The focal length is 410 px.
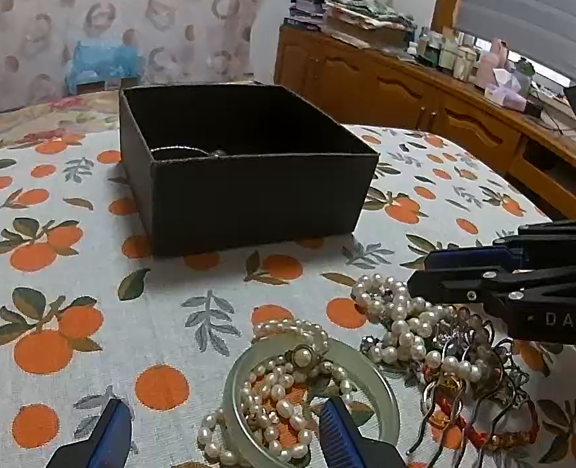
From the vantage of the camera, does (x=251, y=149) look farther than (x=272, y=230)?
Yes

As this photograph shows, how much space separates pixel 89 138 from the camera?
0.307 meters

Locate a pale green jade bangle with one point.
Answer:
(310,407)

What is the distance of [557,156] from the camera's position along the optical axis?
1.178 m

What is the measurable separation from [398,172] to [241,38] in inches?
78.72

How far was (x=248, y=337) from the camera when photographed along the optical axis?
17.5cm

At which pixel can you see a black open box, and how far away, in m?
(241, 179), 0.195 m

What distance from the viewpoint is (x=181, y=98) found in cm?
27.7

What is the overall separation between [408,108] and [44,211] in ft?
5.166

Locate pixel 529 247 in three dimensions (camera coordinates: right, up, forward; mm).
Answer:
(139, -2, 204)

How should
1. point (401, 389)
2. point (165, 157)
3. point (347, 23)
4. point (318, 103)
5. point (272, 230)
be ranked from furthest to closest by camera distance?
1. point (318, 103)
2. point (347, 23)
3. point (165, 157)
4. point (272, 230)
5. point (401, 389)

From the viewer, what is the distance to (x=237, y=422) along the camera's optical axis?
0.129 meters

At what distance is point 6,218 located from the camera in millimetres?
209

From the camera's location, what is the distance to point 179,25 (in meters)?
1.869

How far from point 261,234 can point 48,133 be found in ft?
3.496

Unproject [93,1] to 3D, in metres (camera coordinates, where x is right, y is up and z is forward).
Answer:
(-0.870, 1.183, 1.590)

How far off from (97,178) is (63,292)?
0.376 ft

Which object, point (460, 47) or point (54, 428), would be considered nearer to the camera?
point (54, 428)

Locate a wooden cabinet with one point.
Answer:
(426, 93)

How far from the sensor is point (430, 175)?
1.248ft
